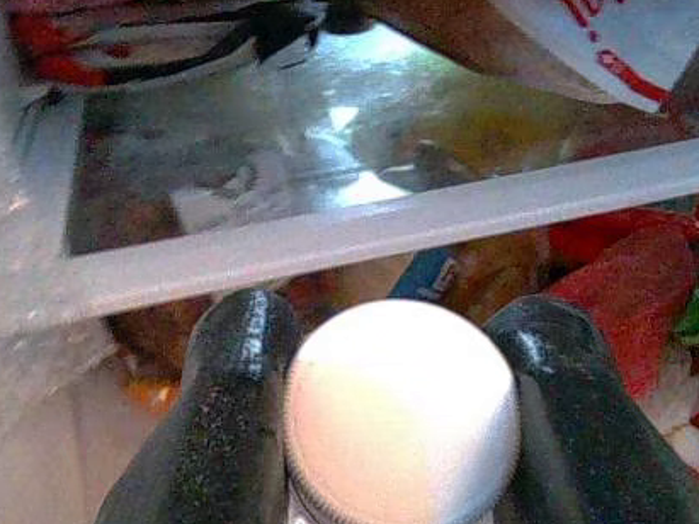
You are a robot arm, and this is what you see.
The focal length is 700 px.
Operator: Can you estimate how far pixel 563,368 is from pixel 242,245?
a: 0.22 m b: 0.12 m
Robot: a
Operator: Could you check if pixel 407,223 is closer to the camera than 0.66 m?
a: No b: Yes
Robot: b
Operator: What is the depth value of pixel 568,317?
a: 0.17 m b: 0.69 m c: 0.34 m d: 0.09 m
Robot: d
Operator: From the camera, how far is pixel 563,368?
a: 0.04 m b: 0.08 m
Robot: b
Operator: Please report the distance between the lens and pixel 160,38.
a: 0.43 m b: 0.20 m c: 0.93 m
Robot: a
